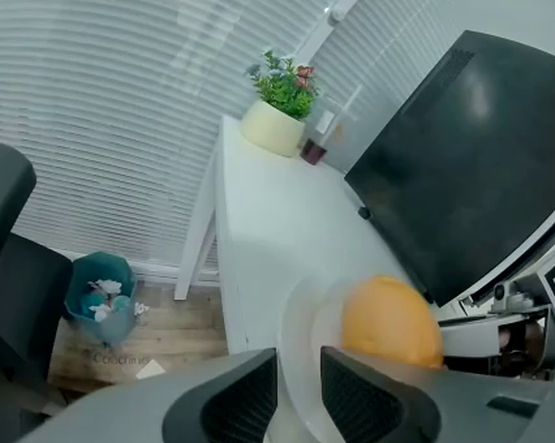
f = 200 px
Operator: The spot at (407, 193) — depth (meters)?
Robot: Depth: 0.302 m.
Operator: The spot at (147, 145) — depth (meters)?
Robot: Depth: 0.468 m.
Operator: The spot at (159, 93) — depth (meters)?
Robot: Depth: 0.397 m.
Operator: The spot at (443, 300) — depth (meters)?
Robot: Depth: 0.206 m.
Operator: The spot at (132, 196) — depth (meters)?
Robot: Depth: 0.544 m.
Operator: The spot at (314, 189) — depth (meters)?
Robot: Depth: 0.355 m.
